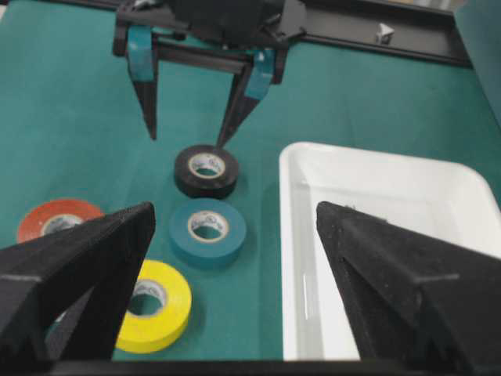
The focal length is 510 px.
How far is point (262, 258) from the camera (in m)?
0.462
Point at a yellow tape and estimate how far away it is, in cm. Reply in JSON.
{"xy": [143, 334], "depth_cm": 37.3}
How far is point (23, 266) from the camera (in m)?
0.094
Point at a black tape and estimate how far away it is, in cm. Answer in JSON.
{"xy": [199, 160], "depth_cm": 51.0}
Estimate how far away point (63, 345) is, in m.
0.117
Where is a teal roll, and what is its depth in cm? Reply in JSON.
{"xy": [207, 229], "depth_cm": 47.5}
